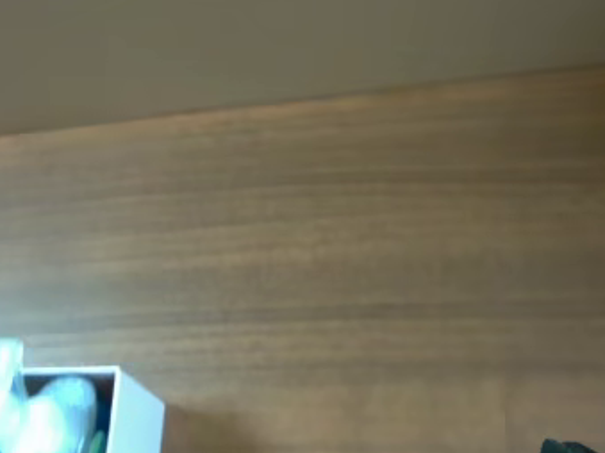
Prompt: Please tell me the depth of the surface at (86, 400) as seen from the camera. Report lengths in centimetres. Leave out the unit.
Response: 34.3

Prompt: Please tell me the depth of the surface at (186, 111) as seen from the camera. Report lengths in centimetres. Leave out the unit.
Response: 59.0

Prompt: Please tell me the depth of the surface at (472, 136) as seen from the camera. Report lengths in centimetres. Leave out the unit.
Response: 53.3

